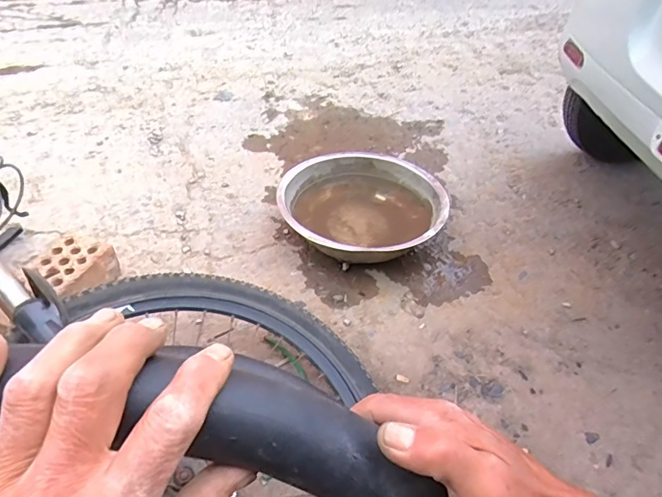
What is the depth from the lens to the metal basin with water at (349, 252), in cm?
108.3
